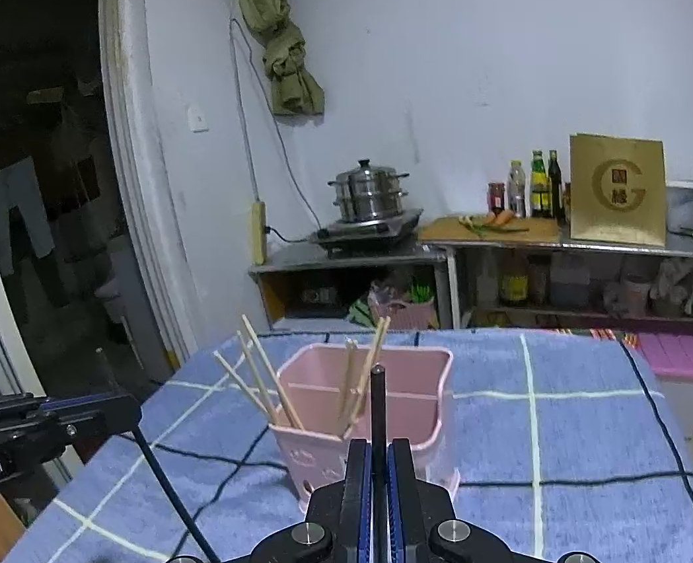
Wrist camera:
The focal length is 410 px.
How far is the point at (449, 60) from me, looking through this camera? About 143.0 centimeters
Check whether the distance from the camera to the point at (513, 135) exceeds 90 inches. No
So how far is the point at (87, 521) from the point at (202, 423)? About 22.5 centimeters
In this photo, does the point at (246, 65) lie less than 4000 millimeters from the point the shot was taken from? Yes
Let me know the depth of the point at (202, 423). About 53.3 centimeters
